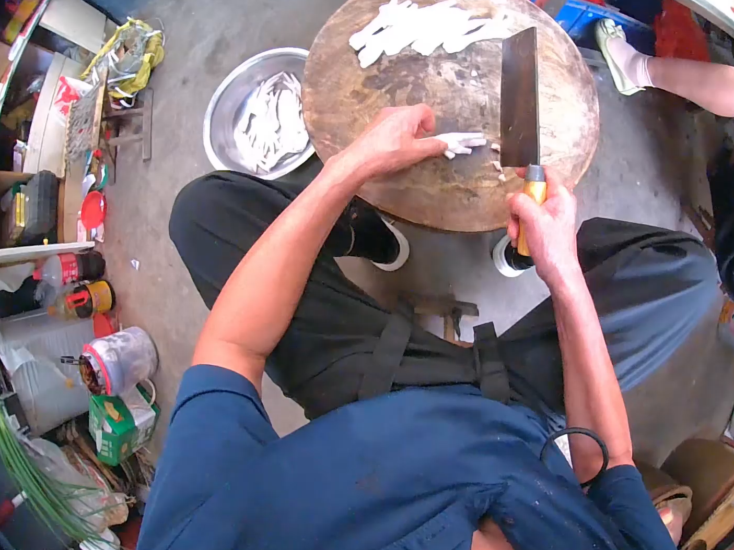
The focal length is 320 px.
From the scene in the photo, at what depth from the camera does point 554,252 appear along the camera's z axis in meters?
0.273

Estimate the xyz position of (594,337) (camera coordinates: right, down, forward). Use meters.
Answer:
(0.230, 0.065, 0.263)

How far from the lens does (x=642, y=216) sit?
2.136 ft

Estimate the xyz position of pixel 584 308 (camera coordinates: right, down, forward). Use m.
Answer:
(0.217, 0.034, 0.267)

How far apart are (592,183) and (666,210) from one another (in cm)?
30.6

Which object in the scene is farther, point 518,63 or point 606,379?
point 518,63

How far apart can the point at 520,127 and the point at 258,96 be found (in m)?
0.690

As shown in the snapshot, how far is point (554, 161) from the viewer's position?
383mm

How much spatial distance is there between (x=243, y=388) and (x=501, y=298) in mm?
654

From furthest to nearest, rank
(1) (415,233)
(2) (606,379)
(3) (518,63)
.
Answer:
(1) (415,233) → (3) (518,63) → (2) (606,379)

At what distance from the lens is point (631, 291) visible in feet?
0.904

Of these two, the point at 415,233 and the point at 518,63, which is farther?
the point at 415,233

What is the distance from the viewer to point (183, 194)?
306 millimetres

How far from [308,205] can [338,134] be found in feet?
0.552

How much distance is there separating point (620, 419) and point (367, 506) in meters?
0.280

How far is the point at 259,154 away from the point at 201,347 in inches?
24.72

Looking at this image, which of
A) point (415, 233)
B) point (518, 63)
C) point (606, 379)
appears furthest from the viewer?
point (415, 233)

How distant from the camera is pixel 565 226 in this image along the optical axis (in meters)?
0.270

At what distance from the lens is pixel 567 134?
375 millimetres

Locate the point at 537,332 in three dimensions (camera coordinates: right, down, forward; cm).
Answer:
(23.6, 8.1, 39.6)

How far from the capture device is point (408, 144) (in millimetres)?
321

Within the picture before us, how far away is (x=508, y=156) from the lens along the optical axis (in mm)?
344
